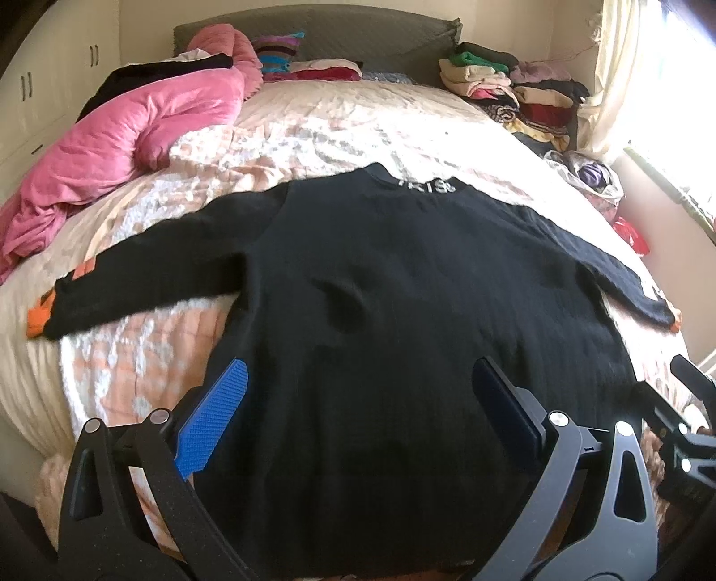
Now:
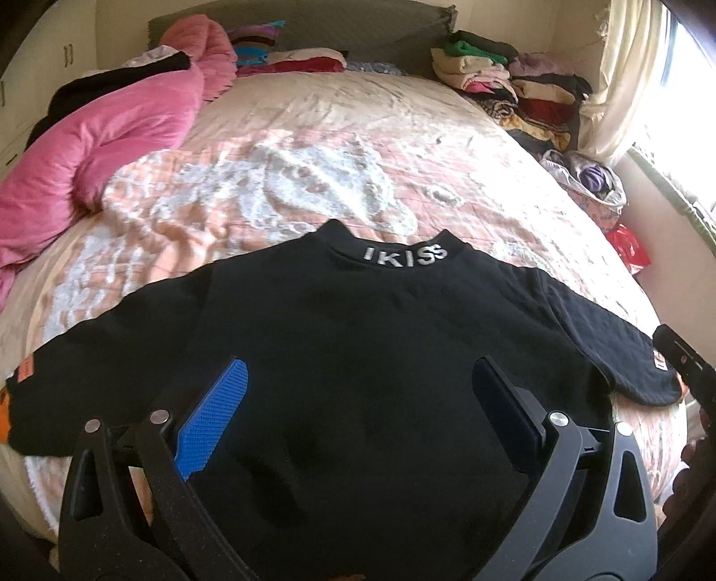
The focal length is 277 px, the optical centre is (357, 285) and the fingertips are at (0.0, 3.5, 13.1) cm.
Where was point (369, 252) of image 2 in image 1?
[401, 182]
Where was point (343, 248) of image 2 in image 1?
[383, 178]
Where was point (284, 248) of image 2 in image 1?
[341, 176]
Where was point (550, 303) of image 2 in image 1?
[537, 225]
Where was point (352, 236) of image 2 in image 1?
[388, 173]
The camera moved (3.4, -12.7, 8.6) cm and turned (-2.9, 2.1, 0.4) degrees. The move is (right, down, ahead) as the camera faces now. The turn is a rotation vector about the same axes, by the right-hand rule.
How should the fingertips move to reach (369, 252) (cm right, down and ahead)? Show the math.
Same point in image 1: (401, 182)
Lens distortion: too large to triangulate
Depth ~ 26.5 cm
Right of the camera = (x - centre x) * depth / focal length = (369 - 357) * 26.5 / 277 = 1.1 cm
Down from the camera = (y - centre y) * depth / focal length = (252 - 285) * 26.5 / 277 = -3.2 cm
Offset = (right, down, depth) - fingertips = (1.1, -3.2, 26.5) - (0.0, 3.5, 13.1) = (1.1, -6.7, 13.4) cm
Would closing now pinch that exact spot? no
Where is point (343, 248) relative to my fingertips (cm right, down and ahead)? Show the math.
Same point in image 1: (383, 178)
Lens distortion: too large to triangulate
Depth ~ 26.0 cm
Right of the camera = (x - centre x) * depth / focal length = (343 - 357) * 26.0 / 277 = -1.3 cm
Down from the camera = (y - centre y) * depth / focal length = (248 - 285) * 26.0 / 277 = -3.5 cm
Offset = (right, down, depth) - fingertips = (-1.3, -3.5, 26.0) - (0.0, 3.5, 13.1) = (-1.3, -7.0, 12.9) cm
Would closing now pinch that exact spot? no
